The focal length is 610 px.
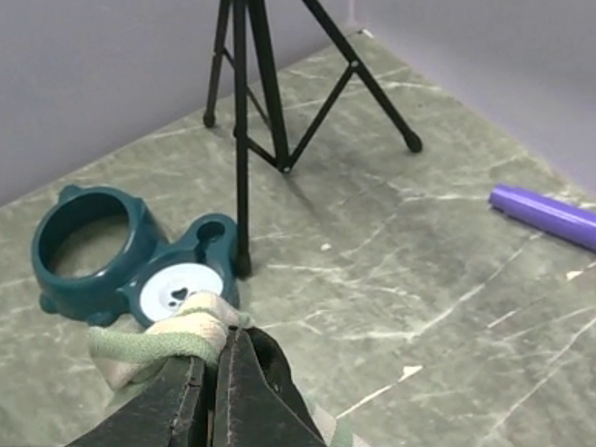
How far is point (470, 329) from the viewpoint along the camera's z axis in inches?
23.66

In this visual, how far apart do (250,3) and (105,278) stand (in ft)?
1.02

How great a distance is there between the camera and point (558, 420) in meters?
0.53

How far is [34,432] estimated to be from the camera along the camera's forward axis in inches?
22.77

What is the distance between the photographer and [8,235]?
772 mm

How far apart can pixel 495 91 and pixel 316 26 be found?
0.32 meters

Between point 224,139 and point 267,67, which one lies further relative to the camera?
point 224,139

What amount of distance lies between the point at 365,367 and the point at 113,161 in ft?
1.55

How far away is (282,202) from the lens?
74.5cm

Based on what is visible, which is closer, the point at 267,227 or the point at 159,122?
the point at 267,227

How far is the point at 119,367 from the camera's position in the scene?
0.13 metres

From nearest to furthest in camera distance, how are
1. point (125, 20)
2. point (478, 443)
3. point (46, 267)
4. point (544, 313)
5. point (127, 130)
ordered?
point (478, 443) < point (544, 313) < point (46, 267) < point (125, 20) < point (127, 130)

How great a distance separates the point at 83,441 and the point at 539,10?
2.270ft

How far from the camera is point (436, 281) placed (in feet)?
2.11

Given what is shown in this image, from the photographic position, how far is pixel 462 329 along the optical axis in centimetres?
60.2

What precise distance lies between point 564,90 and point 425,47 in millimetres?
235

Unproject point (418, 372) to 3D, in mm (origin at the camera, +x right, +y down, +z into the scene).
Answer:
(113, 141, 576)

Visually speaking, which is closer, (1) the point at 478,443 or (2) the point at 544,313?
(1) the point at 478,443

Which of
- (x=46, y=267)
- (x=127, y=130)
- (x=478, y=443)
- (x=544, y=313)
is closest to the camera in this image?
(x=478, y=443)

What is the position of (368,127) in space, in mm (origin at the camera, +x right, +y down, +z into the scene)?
(91, -124, 816)

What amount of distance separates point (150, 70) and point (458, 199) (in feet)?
1.50

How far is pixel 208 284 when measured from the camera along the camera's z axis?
2.127 feet

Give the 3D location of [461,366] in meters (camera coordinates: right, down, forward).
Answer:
(0.152, 0.134, 0.575)
